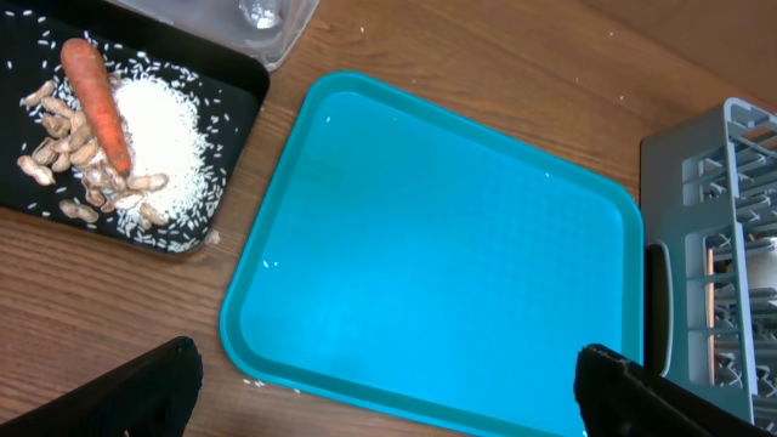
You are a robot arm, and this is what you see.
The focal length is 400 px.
Operator: How long is the carrot at column 94, row 103 please? No need to be exact.
Robot: 12 cm
